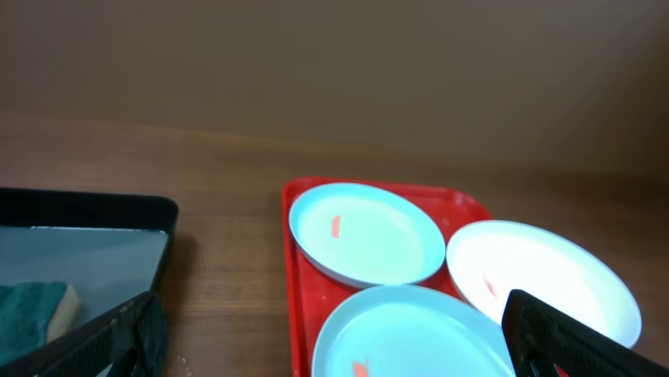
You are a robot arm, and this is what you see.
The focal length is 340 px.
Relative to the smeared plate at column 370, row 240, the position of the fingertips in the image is lower.
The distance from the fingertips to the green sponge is 25.4 cm.
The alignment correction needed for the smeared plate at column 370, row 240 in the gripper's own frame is 4.3 cm to the right and 16.2 cm down.
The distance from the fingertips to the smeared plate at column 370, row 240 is 31.7 cm.
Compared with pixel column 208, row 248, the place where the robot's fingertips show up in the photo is lower.
